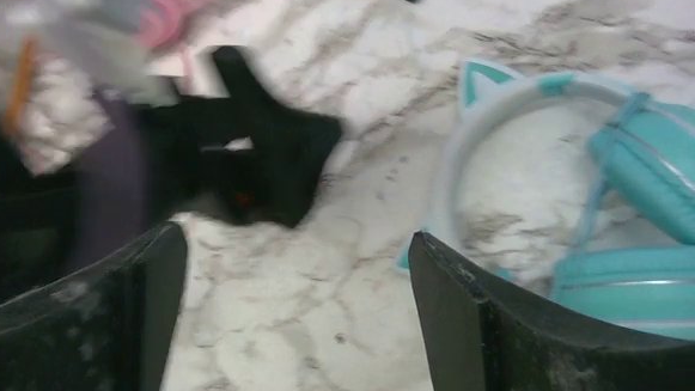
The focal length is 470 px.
Q: Pushing it away from the image centre, which direction does the teal headphones at column 640, row 288 go: right or left? Answer in JSON.
A: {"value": "right"}
Q: Which direction, right or left, would the ear cup at column 648, row 162 travel in this view if relocated to the gripper's other side? Answer in JSON.
A: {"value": "left"}
